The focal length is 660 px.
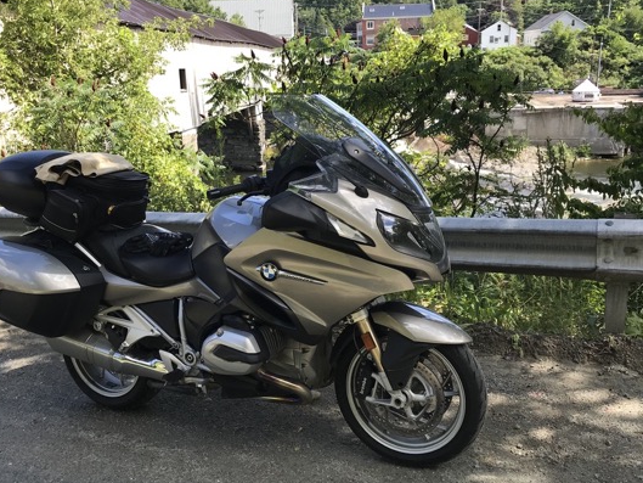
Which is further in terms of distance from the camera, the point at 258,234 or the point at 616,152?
the point at 616,152

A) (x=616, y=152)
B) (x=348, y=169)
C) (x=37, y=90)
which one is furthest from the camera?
(x=37, y=90)

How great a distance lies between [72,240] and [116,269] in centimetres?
26

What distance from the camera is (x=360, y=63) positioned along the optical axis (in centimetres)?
772

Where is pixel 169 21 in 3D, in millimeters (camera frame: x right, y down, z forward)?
(-2527, -3659, 10900)

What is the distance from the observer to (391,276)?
2630 millimetres

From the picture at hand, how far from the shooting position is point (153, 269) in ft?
10.2

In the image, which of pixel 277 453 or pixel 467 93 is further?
pixel 467 93

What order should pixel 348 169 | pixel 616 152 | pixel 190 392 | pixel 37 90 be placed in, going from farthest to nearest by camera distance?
1. pixel 37 90
2. pixel 616 152
3. pixel 190 392
4. pixel 348 169

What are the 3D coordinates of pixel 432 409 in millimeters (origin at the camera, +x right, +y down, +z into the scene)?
(480, 728, 2872)

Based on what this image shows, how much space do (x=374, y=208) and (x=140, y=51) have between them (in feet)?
23.5

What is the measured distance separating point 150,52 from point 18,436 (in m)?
6.89

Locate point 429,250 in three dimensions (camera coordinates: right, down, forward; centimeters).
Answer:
(44, 3, 266)

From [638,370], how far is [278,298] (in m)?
2.28

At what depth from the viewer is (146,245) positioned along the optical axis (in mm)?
3246

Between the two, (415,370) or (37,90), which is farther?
(37,90)

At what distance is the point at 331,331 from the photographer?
2876mm

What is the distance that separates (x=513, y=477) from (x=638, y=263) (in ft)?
5.41

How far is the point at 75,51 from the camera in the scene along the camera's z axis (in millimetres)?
8377

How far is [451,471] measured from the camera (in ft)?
9.46

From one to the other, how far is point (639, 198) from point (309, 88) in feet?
11.9

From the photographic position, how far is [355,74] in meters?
7.25

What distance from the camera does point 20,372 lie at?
3987 millimetres
